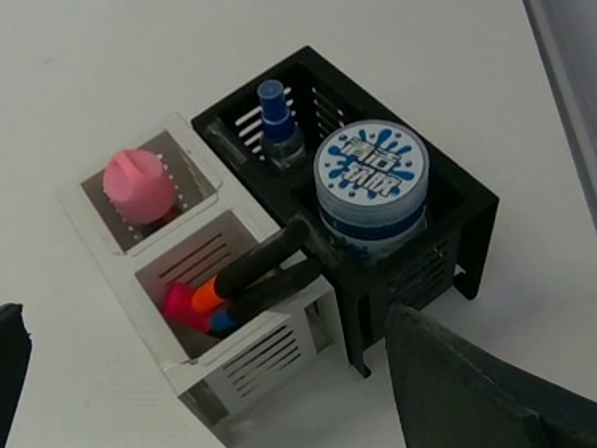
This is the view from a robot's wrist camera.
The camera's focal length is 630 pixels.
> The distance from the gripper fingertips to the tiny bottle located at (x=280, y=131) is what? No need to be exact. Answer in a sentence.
The tiny bottle located at (x=280, y=131) sits 12 in from the gripper's fingertips.
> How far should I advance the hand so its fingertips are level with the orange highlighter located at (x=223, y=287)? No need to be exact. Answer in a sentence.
Depth-wise, along the approach, the orange highlighter located at (x=223, y=287) lies in front of the fingers by 5 in.
